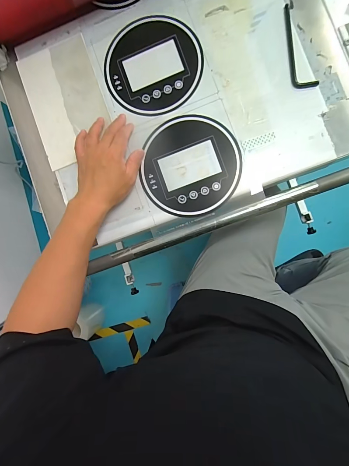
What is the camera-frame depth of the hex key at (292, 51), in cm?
40.3
